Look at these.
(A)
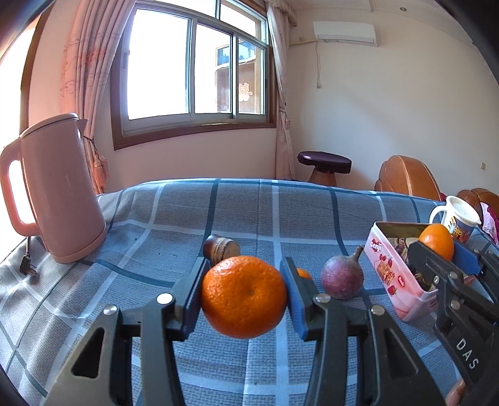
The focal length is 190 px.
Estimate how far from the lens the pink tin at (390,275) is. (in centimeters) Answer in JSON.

{"value_cm": 17.7}

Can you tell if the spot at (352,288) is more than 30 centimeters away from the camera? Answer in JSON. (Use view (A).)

{"value": false}

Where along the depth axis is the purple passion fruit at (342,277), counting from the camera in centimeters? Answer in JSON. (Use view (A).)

{"value_cm": 16.6}

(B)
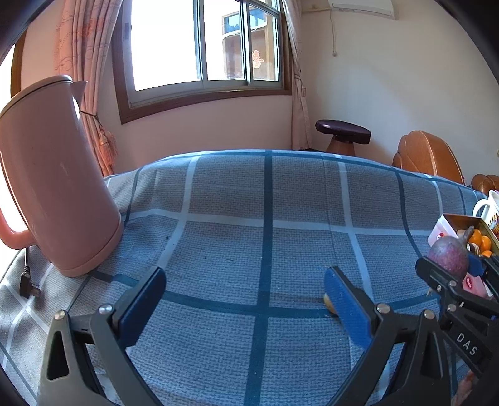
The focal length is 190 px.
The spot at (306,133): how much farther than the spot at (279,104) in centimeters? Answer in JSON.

{"value_cm": 37.3}

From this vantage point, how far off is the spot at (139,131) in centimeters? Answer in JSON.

{"value_cm": 81.8}

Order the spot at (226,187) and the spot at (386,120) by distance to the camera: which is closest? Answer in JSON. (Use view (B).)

{"value": "spot at (226,187)"}

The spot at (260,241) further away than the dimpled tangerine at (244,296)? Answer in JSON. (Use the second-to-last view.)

{"value": true}

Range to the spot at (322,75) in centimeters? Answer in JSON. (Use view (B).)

{"value_cm": 171.8}

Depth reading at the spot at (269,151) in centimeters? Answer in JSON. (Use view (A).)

{"value_cm": 216.8}

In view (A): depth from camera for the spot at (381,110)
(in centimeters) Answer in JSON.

{"value_cm": 155.8}

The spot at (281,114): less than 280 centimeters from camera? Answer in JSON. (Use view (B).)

{"value": true}

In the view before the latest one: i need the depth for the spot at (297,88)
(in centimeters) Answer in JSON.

{"value_cm": 202.3}

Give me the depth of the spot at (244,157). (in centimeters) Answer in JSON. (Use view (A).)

{"value_cm": 181.0}

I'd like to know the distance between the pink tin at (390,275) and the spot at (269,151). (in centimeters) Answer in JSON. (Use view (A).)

{"value_cm": 215.6}

